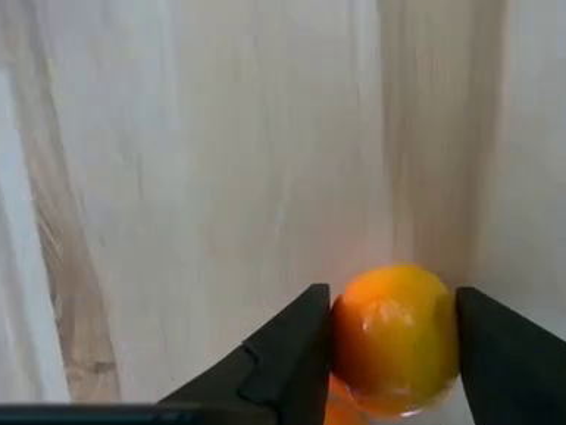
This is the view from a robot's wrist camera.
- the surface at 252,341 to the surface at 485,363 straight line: 4.2 cm
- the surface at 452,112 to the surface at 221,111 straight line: 5.7 cm
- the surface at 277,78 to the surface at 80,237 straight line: 6.8 cm
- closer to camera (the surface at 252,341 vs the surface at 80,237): the surface at 252,341
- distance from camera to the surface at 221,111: 12.3 cm
